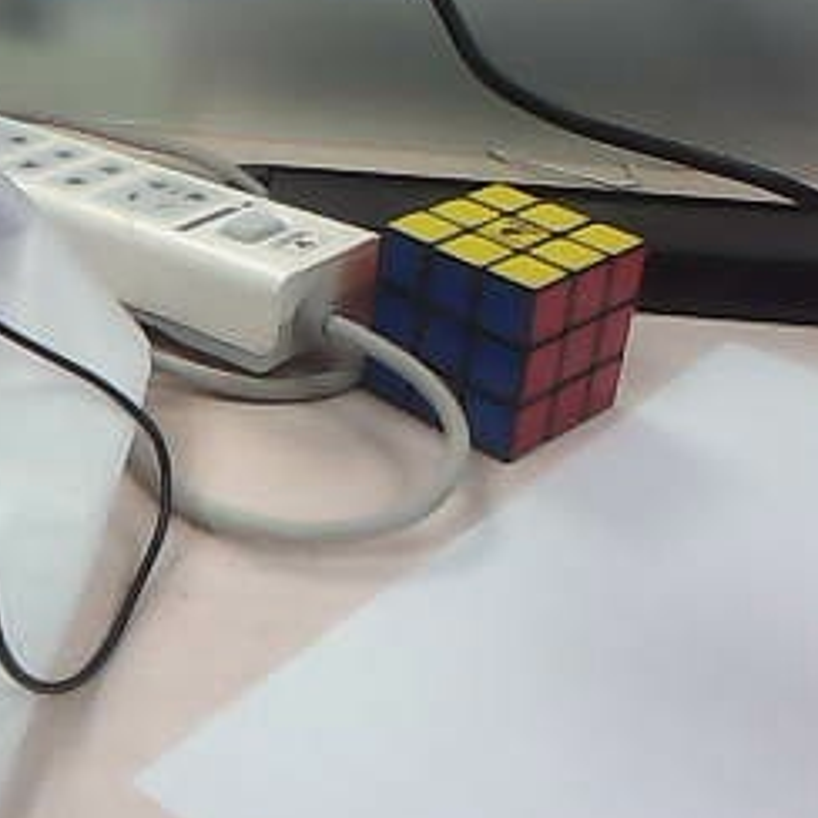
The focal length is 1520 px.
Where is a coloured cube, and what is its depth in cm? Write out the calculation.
Location: (507, 289)
Edges: (376, 292), (621, 348)
Apparent span = sqrt((621 - 376)^2 + (348 - 292)^2) = 251 px
True span ≈ 7.6 cm
Depth = focal length * true span / apparent span = 1520 * 7.6 / 251 = 46.0 cm
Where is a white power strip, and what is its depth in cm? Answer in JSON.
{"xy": [239, 273], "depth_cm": 46.0}
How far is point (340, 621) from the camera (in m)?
0.38
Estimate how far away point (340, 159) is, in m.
0.67
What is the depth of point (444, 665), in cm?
36.6
